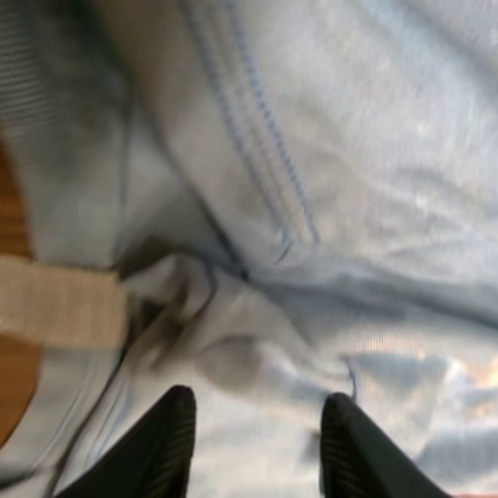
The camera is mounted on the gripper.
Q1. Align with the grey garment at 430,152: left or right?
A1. My answer: right.

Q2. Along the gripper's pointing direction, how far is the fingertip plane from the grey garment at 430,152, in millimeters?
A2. 54 millimeters along the approach axis.

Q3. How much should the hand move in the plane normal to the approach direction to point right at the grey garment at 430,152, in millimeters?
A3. Move 48 millimeters right and 41 millimeters up.

